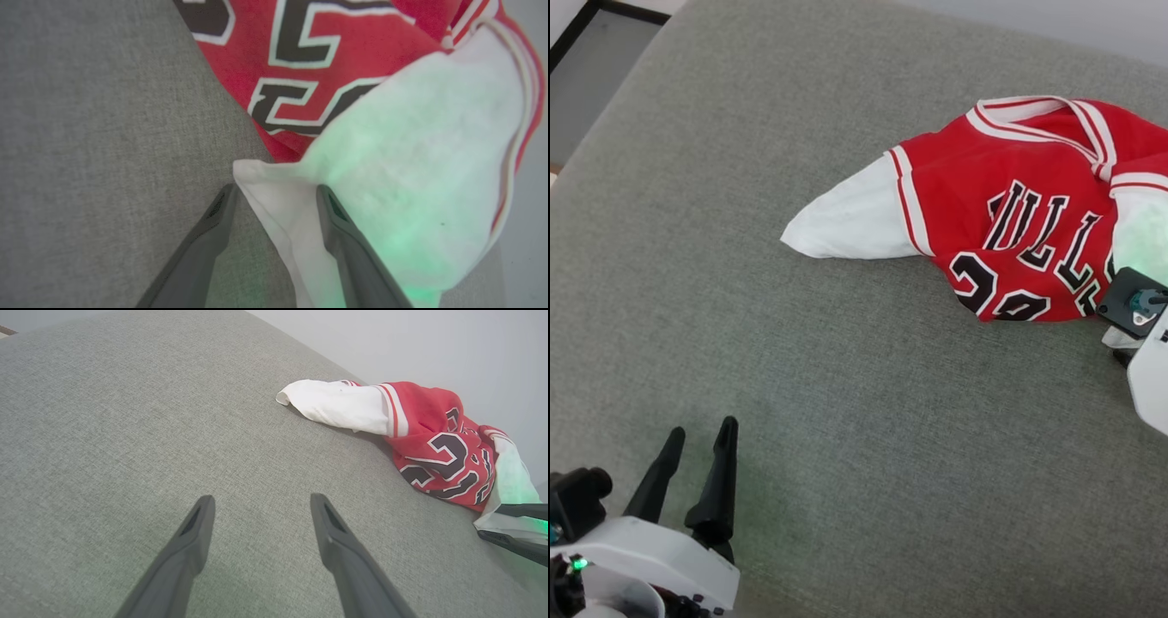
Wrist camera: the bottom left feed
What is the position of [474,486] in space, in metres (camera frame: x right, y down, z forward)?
(0.208, 0.023, 0.248)

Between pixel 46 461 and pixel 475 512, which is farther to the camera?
pixel 475 512

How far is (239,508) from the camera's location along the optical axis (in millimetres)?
184

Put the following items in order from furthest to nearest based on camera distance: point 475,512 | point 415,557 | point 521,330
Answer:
point 521,330
point 475,512
point 415,557

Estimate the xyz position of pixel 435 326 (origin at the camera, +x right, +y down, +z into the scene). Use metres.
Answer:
(0.332, -0.285, 0.484)

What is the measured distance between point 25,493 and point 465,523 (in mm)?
391

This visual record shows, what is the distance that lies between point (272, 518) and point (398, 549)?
114 mm

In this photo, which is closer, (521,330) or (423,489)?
(423,489)

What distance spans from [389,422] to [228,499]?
18.2cm

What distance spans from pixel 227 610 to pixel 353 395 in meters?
0.226

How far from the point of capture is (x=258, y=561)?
170 millimetres

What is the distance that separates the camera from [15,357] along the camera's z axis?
19.4cm

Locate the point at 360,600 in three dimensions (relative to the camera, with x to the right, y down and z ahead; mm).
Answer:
(22, 35, 62)

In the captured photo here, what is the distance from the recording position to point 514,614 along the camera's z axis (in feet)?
0.709

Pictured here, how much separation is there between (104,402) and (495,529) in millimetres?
411

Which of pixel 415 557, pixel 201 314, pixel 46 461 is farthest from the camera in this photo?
pixel 201 314

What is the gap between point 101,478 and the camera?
0.539 feet

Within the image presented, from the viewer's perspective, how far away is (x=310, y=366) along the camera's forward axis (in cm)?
35.5

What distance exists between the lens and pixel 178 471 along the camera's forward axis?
7.22 inches

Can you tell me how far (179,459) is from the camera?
189mm

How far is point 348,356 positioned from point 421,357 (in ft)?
0.528

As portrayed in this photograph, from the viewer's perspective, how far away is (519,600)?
0.227 m
